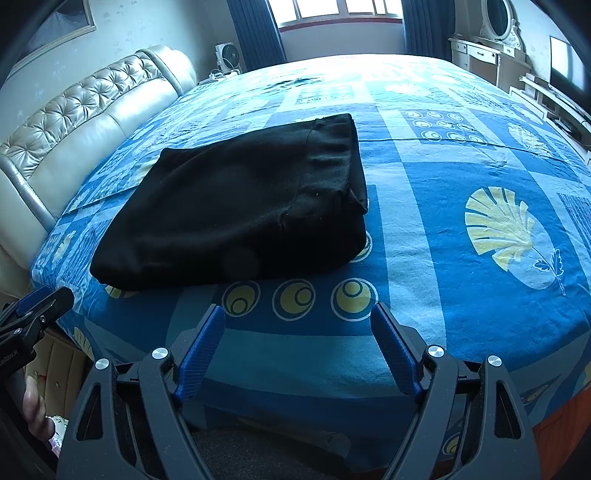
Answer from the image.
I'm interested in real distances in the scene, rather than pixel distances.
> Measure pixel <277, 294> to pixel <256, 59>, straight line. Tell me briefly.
~315.5 cm
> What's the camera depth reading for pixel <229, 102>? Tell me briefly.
It's 64.4 cm away.
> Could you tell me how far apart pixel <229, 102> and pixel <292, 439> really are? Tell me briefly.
Roughly 86.0 cm in a straight line.
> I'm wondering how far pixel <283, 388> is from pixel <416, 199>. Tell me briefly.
Approximately 20.9 cm.
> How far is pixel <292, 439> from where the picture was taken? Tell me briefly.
11.1 cm from the camera.
